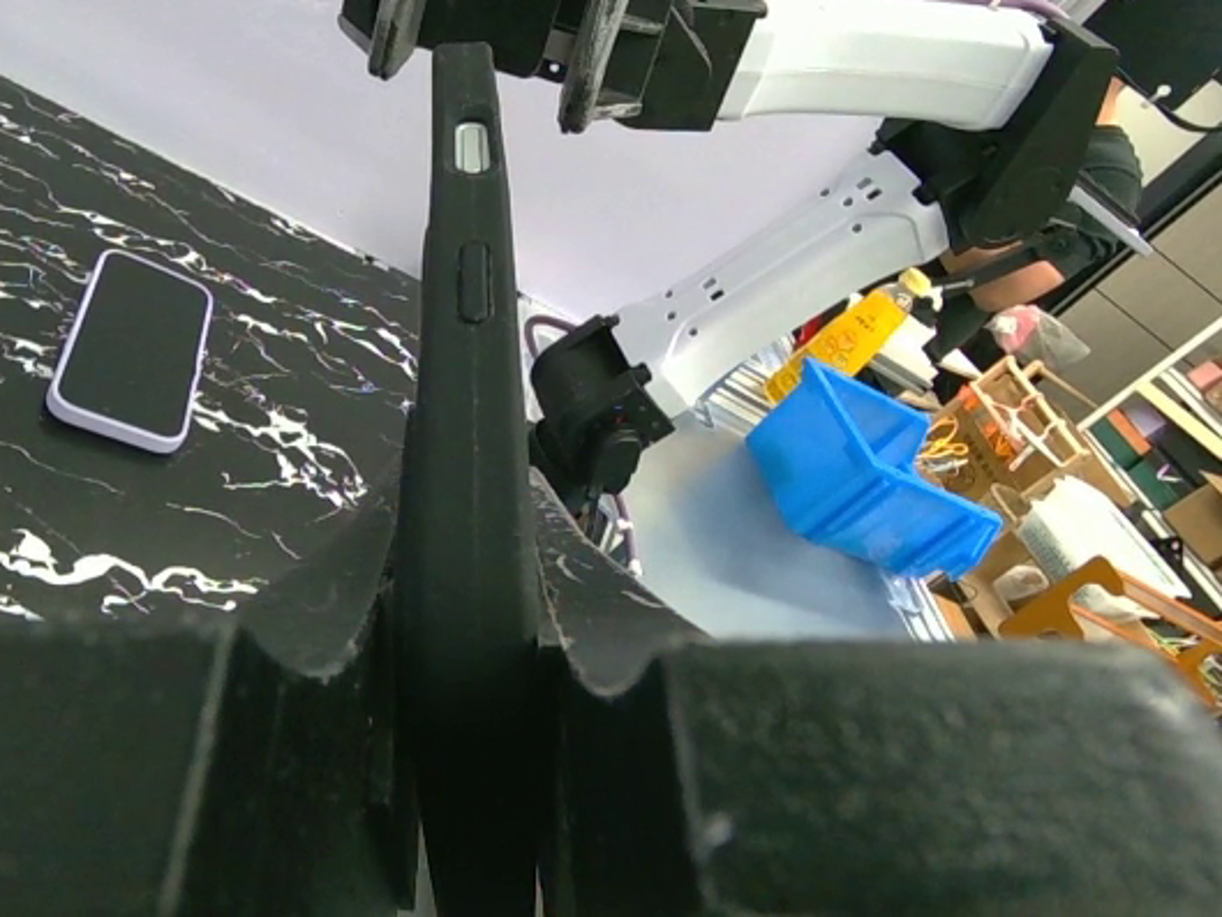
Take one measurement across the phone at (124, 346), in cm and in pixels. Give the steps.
True span ≈ 7.5 cm
Opposite edges: (71, 329), (199, 372)
Span in pixels = sqrt((199 - 71)^2 + (372 - 329)^2) = 135 px
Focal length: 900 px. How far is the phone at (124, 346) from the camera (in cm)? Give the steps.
Distance = focal length * true span / span in pixels = 900 * 7.5 / 135 = 50.0 cm
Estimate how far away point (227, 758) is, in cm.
3.9
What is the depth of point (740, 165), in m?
0.861
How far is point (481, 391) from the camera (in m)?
0.099
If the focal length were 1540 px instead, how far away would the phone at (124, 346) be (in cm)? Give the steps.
Distance = focal length * true span / span in pixels = 1540 * 7.5 / 135 = 85.6 cm
